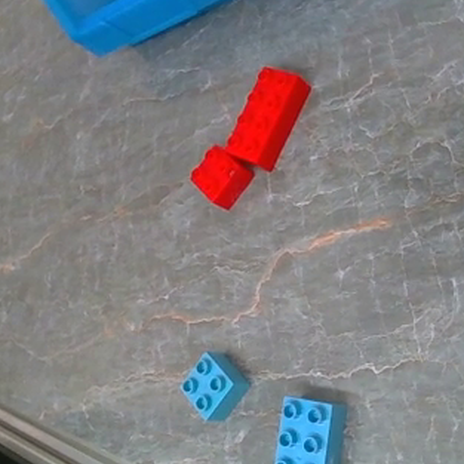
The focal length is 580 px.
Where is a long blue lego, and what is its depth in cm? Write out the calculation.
Pixel: (306, 455)
Opposite edges: (276, 455), (339, 463)
Apparent size = √((339 − 276)² + (463 − 455)²) = 64 px
Real size ≈ 3.6 cm
Distance from the camera = focal length × real size ÷ apparent size = 580 × 3.6 ÷ 64 = 32.6 cm
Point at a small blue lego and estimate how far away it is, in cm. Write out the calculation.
Pixel: (214, 386)
Opposite edges: (191, 367), (237, 403)
Apparent size = √((237 − 191)² + (403 − 367)²) = 58 px
Real size ≈ 3.7 cm
Distance from the camera = focal length × real size ÷ apparent size = 580 × 3.7 ÷ 58 = 37.0 cm
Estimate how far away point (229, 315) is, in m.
0.39
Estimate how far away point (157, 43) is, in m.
0.49
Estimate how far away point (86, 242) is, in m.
0.50
